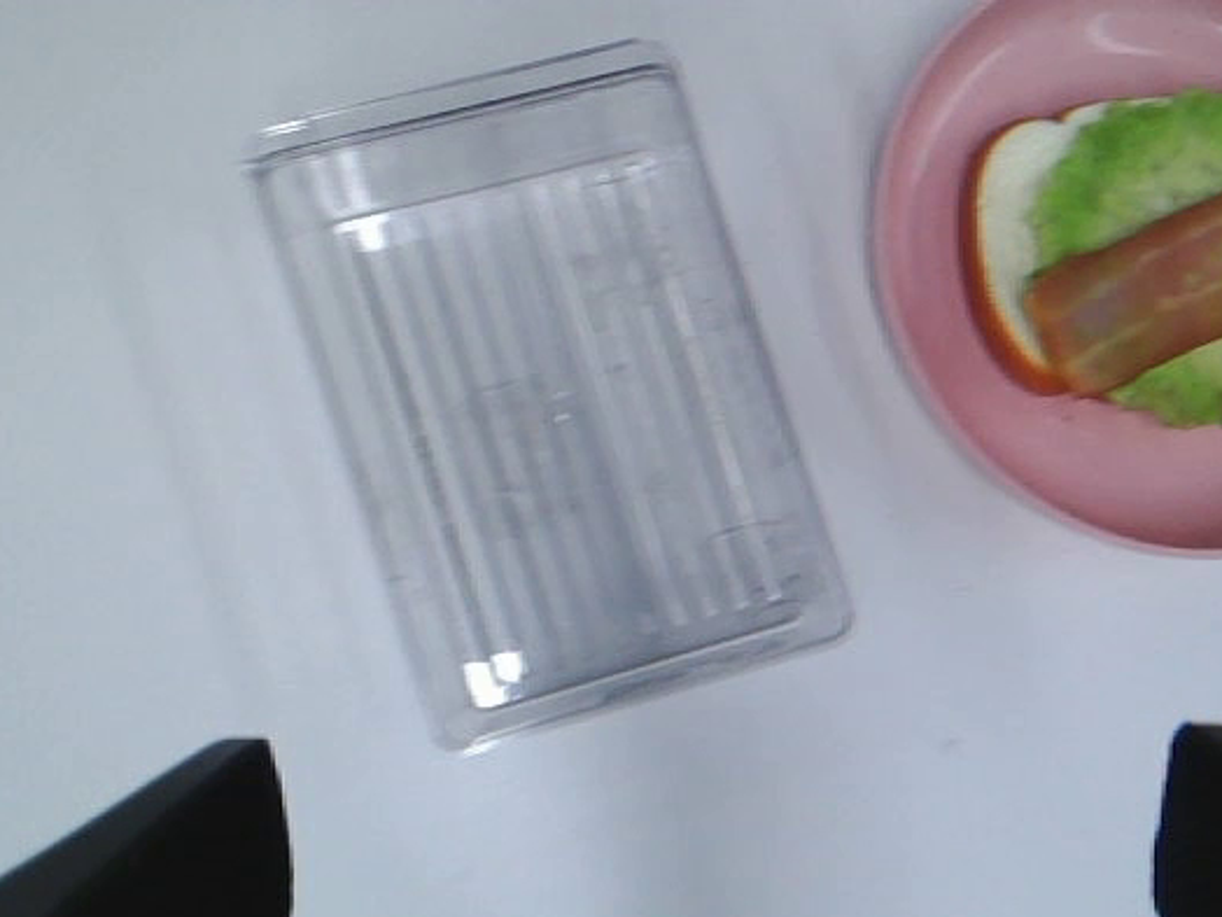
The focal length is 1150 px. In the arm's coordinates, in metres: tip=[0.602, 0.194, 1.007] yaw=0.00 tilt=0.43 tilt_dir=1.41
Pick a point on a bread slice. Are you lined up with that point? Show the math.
Bread slice: at (1008, 173)
Where the gripper would land: (642, 649)
Offset right in the picture ≈ 0.120 m
Offset up in the picture ≈ 0.163 m
Picture right, in the arm's axes = (cos(yaw), sin(yaw)) = (cos(0.00), sin(0.00)) = (1.000, 0.000)
Picture up, in the arm's axes = (-sin(yaw), cos(yaw)) = (0.000, 1.000)
Move = offset right · picture right + offset up · picture up = 0.120 · (1.000, 0.000) + 0.163 · (0.000, 1.000) = (0.120, 0.163) m
Goal = tip + move = (0.602, 0.194) + (0.120, 0.163) = (0.722, 0.357) m
Distance to move = √(0.120² + 0.163²) = 0.202 m
Lined up (within 0.02 m)? 0.202 ≥ 0.02, so no
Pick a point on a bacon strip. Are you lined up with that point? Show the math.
Bacon strip: at (1115, 309)
Where the gripper would land: (642, 649)
Offset right in the picture ≈ 0.152 m
Offset up in the picture ≈ 0.116 m
Picture right, in the arm's axes = (cos(yaw), sin(yaw)) = (cos(0.00), sin(0.00)) = (1.000, 0.000)
Picture up, in the arm's axes = (-sin(yaw), cos(yaw)) = (0.000, 1.000)
Move = offset right · picture right + offset up · picture up = 0.152 · (1.000, 0.000) + 0.116 · (0.000, 1.000) = (0.152, 0.116) m
Goal = tip + move = (0.602, 0.194) + (0.152, 0.116) = (0.754, 0.310) m
Distance to move = √(0.152² + 0.116²) = 0.191 m
Lined up (within 0.02 m)? 0.191 ≥ 0.02, so no
